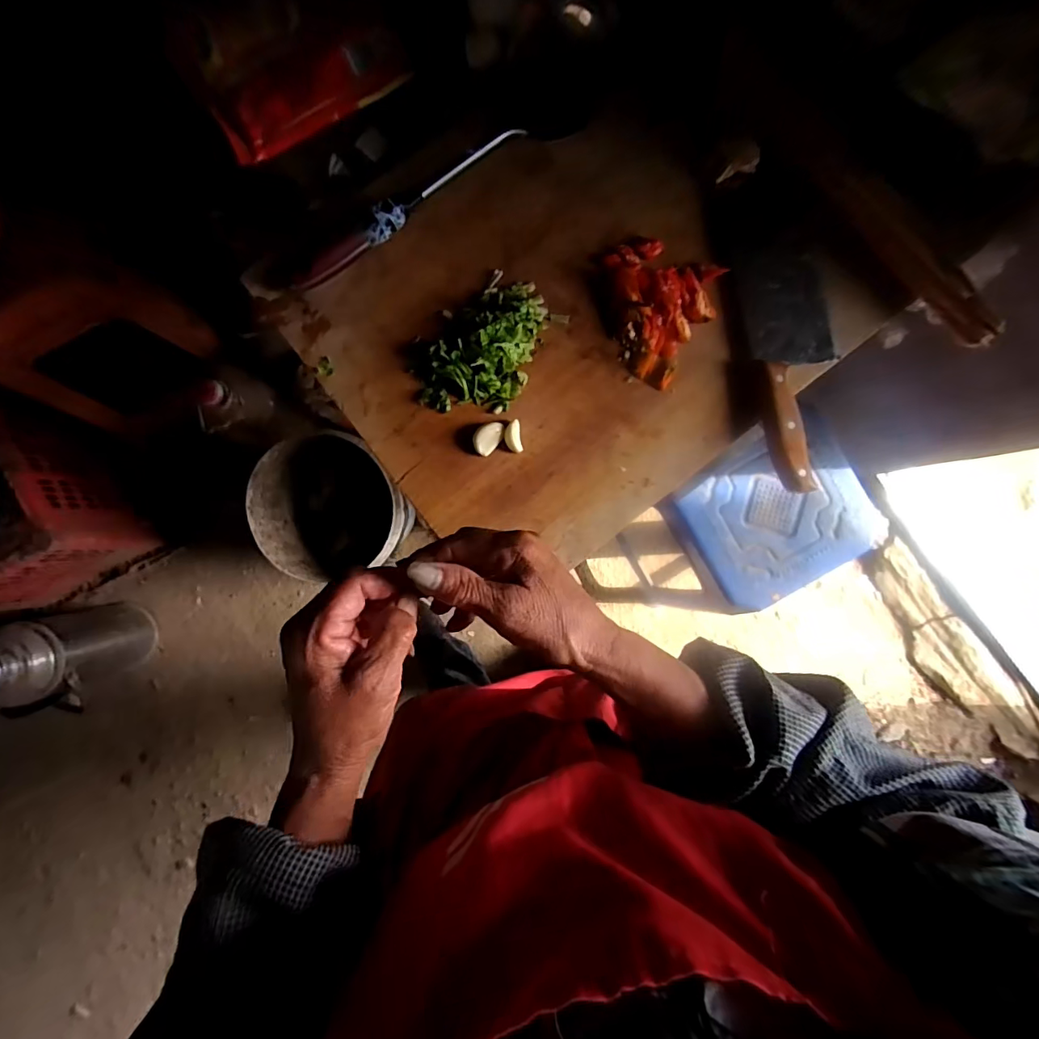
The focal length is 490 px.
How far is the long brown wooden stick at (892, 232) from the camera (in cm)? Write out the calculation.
Edges: (794, 122), (991, 342)
Actual size ≈ 26.8 cm
Apparent size = sqrt((991 - 794)^2 + (342 - 122)^2) = 295 px
Depth = focal length * actual size / apparent size = 490 * 26.8 / 295 = 44.5 cm
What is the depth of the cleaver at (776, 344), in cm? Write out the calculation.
Edges: (761, 246), (809, 492)
Actual size ≈ 23.0 cm
Apparent size = sqrt((809 - 761)^2 + (492 - 246)^2) = 251 px
Depth = focal length * actual size / apparent size = 490 * 23.0 / 251 = 44.9 cm
